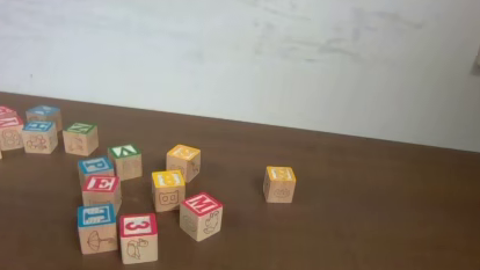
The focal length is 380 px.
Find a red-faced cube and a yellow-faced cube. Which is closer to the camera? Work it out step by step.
Red-faced cube: pixel (137, 225), depth ≈ 32.5 cm
Yellow-faced cube: pixel (280, 184), depth ≈ 42.2 cm
Comparison: 32.5 < 42.2
Answer: red-faced cube
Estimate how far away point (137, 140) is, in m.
0.52
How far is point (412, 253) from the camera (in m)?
0.39
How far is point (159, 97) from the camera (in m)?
0.61
